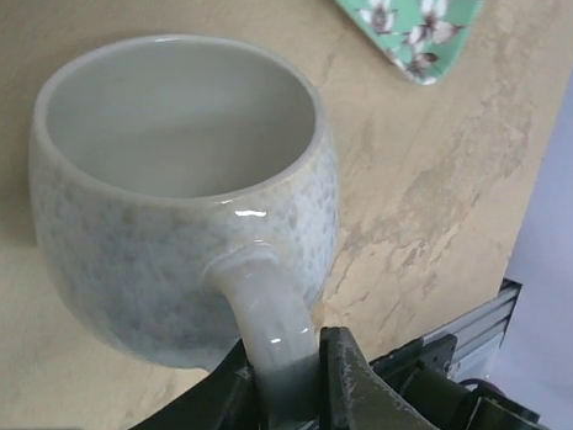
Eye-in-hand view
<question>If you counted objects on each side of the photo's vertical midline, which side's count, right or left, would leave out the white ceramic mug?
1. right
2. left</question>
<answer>1</answer>
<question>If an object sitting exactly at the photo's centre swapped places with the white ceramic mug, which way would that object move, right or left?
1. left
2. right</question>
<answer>1</answer>
